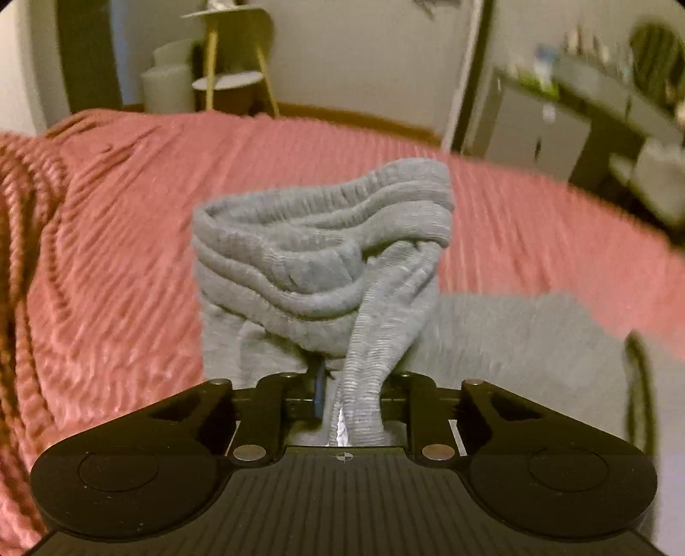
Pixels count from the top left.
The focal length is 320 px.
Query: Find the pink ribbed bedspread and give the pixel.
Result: column 106, row 240
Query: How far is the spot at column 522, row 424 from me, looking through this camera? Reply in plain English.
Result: The spot at column 522, row 424 is at a depth of 2.5 in.
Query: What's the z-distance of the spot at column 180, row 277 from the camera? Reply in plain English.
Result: The scene depth at the spot at column 180, row 277 is 9.1 in.
